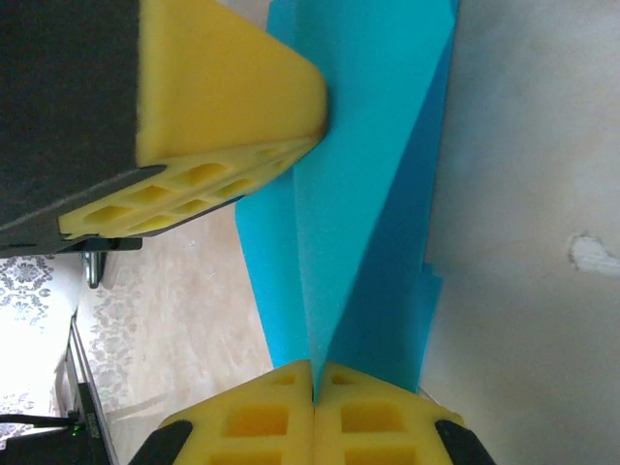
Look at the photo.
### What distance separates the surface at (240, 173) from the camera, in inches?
3.4 inches.

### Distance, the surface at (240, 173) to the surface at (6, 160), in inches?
1.7 inches.

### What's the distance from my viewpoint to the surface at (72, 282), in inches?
23.8 inches.

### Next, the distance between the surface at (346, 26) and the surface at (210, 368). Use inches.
5.8 inches.

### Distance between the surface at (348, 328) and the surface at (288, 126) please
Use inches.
2.0 inches.

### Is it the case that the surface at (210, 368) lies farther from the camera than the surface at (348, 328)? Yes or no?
Yes.

